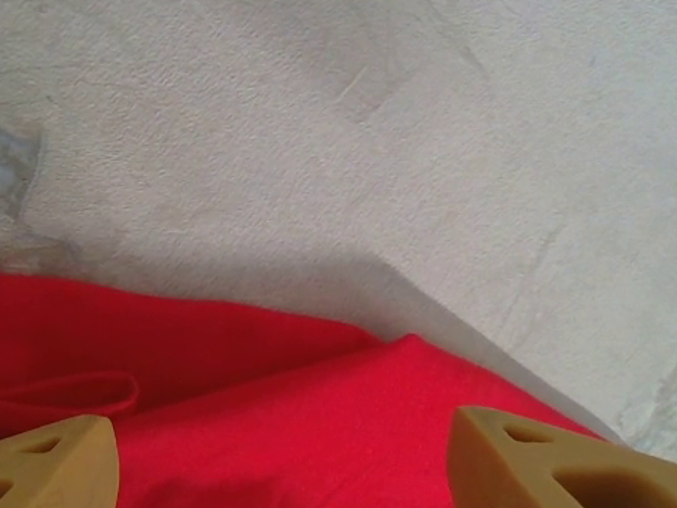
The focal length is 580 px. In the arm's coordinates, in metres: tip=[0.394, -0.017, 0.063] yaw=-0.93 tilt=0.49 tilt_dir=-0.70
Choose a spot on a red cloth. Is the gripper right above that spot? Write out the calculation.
Red cloth: at (283, 437)
Where the gripper would land: (192, 324)
Error right in the picture ≈ 0.019 m
Error up in the picture ≈ -0.032 m
Picture right, in the arm's axes = (cos(yaw), sin(yaw)) = (cos(-0.93), sin(-0.93)) = (0.598, -0.802)
Picture up, in the arm's axes = (-sin(yaw), cos(yaw)) = (0.802, 0.598)
Move = error right × picture right + error up × picture up = 0.019 × (0.598, -0.802) + (-0.032) × (0.802, 0.598) = (-0.014, -0.034) m
Goal = tip + move = (0.394, -0.017) + (-0.014, -0.034) = (0.380, -0.051) m
Length of the move = √((-0.014)² + (-0.034)²) = 0.037 m
Lined up (within 0.02 m)? 0.037 ≥ 0.02, so no
